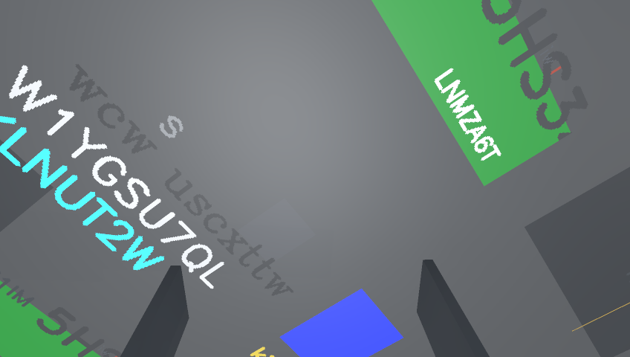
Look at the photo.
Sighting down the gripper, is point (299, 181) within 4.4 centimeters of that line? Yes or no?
Yes
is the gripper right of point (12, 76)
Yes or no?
Yes
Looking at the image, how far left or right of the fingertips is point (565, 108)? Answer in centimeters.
Right by 8.4 centimeters
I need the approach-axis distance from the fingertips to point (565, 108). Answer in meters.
0.013 meters
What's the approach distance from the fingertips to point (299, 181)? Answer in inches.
0.6 inches
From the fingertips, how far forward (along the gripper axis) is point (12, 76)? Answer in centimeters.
1.6 centimeters
